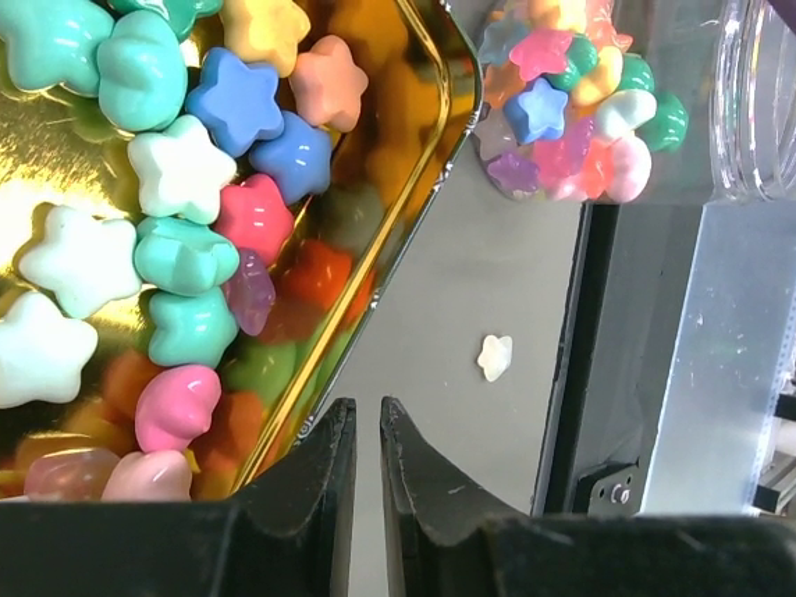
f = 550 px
How far do I need to slide sideways to line up with the gold tin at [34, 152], in cm? -> 6.9 cm left
What forward distance along the gripper's pointing direction separates the fingertips from the gold tin, in cm? -> 1.8 cm
